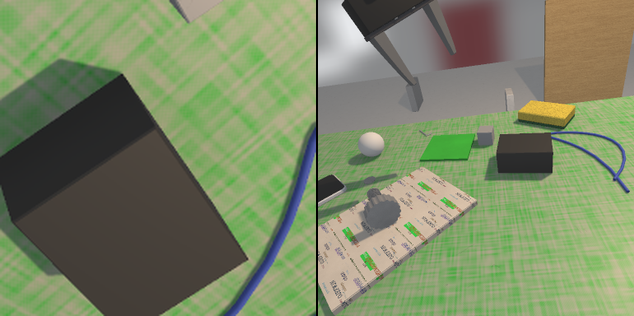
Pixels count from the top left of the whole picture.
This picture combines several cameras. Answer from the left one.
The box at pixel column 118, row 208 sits 317 mm from the camera.
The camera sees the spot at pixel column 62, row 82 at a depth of 326 mm.
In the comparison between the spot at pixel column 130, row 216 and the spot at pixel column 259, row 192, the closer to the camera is the spot at pixel column 130, row 216.
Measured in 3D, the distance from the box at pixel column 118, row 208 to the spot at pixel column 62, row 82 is 57 mm.
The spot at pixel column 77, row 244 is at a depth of 321 mm.
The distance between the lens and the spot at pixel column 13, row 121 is 328 mm.
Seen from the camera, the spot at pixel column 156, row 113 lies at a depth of 351 mm.
